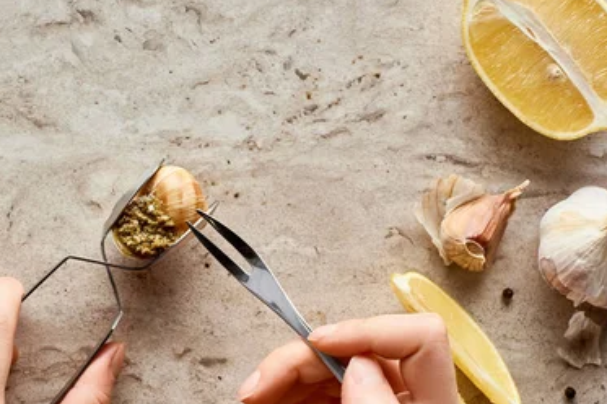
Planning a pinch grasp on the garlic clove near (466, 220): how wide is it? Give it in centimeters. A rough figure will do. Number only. 4
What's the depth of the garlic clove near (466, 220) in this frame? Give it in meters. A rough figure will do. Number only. 0.56
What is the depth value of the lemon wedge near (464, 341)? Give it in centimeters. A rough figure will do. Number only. 55
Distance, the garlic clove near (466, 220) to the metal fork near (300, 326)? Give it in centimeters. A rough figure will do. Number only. 9
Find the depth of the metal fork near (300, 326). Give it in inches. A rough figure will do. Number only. 21
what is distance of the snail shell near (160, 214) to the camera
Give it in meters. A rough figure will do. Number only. 0.55
